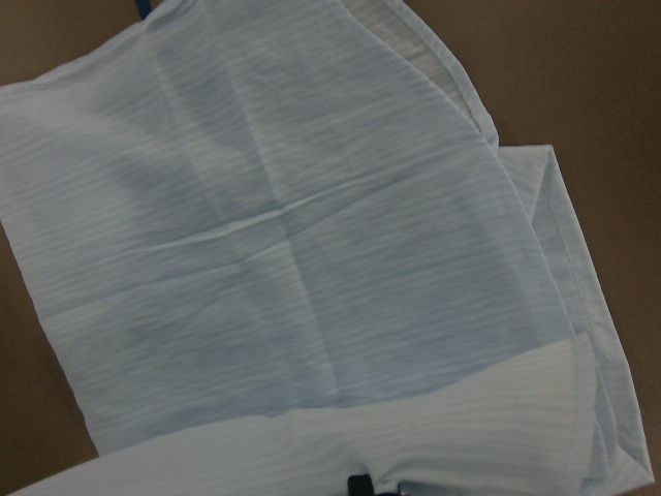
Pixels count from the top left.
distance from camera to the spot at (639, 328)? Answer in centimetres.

~28.1 centimetres

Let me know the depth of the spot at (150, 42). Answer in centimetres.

~31.2 centimetres

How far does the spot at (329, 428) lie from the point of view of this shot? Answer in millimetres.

~199 millimetres

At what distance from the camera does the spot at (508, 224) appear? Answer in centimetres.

~28.6 centimetres

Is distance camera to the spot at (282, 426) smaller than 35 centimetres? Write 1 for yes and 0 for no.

1

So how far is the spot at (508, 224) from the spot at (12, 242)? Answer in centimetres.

~35.5 centimetres

